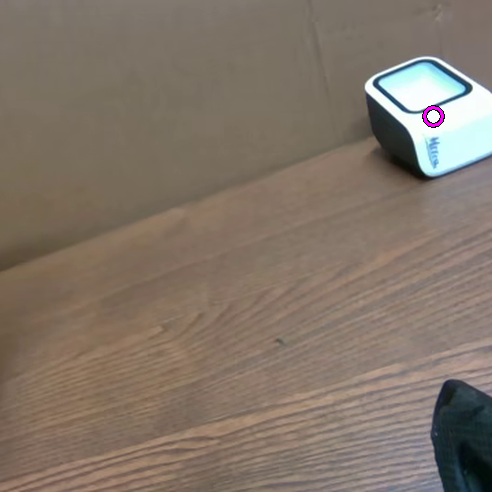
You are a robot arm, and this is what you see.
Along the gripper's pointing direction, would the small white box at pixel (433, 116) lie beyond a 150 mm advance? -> Yes.
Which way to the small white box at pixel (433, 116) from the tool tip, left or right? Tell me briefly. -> Confirmed: right.
